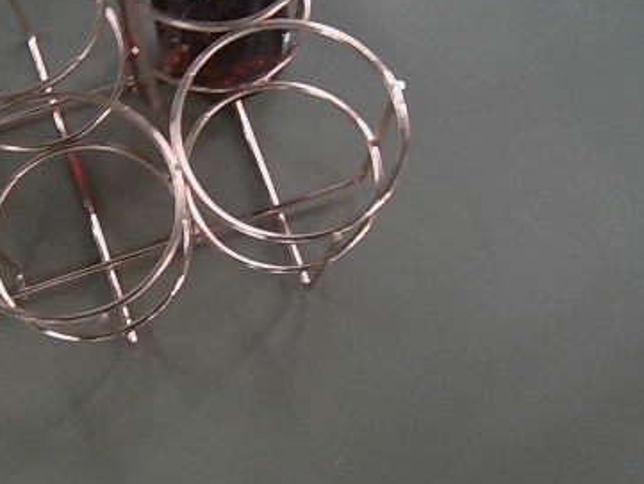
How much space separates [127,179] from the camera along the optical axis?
403 millimetres

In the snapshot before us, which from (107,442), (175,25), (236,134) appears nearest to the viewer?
(175,25)

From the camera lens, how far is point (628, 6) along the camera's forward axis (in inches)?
17.47

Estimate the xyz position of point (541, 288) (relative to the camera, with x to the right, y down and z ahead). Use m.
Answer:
(0.107, 0.023, 0.416)

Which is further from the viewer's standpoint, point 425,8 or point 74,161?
point 425,8

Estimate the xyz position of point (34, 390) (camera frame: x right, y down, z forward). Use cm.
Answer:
(-13.6, 7.0, 38.3)

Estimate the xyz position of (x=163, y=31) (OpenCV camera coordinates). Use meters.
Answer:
(-0.071, -0.094, 0.364)

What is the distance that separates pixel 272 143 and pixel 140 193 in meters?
0.07

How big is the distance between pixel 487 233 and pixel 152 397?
182 millimetres

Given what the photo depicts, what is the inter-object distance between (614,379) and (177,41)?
261 mm

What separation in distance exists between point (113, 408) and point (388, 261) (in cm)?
14.9

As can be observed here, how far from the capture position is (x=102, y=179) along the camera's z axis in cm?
40.2

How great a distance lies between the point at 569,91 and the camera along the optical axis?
43.3cm

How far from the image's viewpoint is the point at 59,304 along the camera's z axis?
1.281ft

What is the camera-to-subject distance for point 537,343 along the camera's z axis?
41.1 cm

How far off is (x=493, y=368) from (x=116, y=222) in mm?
195

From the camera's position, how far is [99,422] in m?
0.38

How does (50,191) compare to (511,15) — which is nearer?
(50,191)

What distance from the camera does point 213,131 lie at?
411mm

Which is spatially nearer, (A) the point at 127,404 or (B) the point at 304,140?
(A) the point at 127,404

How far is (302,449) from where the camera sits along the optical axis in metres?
0.39

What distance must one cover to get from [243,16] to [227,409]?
0.18m

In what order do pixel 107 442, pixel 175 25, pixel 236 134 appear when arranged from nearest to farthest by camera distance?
pixel 175 25 < pixel 107 442 < pixel 236 134
